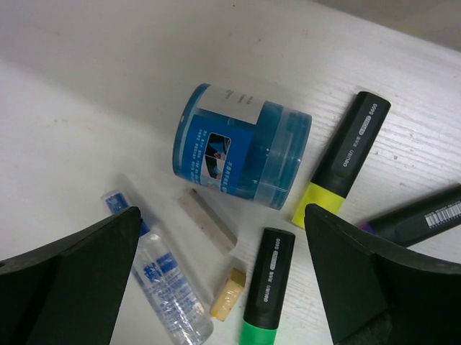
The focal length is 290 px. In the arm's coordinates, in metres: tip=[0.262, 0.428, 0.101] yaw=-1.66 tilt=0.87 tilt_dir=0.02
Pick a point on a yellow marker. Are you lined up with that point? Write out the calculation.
Yellow marker: at (348, 150)
Where the gripper would land if lowered straight down: (238, 198)
Gap right in the picture ≈ 0.078 m
Gap up in the picture ≈ 0.033 m
Picture right, in the arm's axes = (cos(yaw), sin(yaw)) = (cos(-1.66), sin(-1.66)) = (-0.089, -0.996)
Picture up, in the arm's axes = (-sin(yaw), cos(yaw)) = (0.996, -0.089)
Move = gap right × picture right + gap up × picture up = 0.078 × (-0.089, -0.996) + 0.033 × (0.996, -0.089) = (0.026, -0.081) m
Target = tip + move = (0.262, 0.428) + (0.026, -0.081) = (0.288, 0.347) m
Length of the move = √(0.026² + (-0.081)²) = 0.085 m
Lined up (within 0.02 m)? 0.085 ≥ 0.02, so no
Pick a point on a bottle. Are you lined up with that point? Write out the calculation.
Bottle: at (162, 280)
Where the gripper would land if lowered straight down: (238, 198)
Gap right in the picture ≈ -0.058 m
Gap up in the picture ≈ -0.061 m
Picture right, in the arm's axes = (cos(yaw), sin(yaw)) = (cos(-1.66), sin(-1.66)) = (-0.089, -0.996)
Picture up, in the arm's axes = (-sin(yaw), cos(yaw)) = (0.996, -0.089)
Move = gap right × picture right + gap up × picture up = -0.058 × (-0.089, -0.996) + (-0.061) × (0.996, -0.089) = (-0.056, 0.063) m
Target = tip + move = (0.262, 0.428) + (-0.056, 0.063) = (0.206, 0.491) m
Length of the move = √((-0.056)² + 0.063²) = 0.084 m
Lined up (within 0.02 m)? 0.084 ≥ 0.02, so no
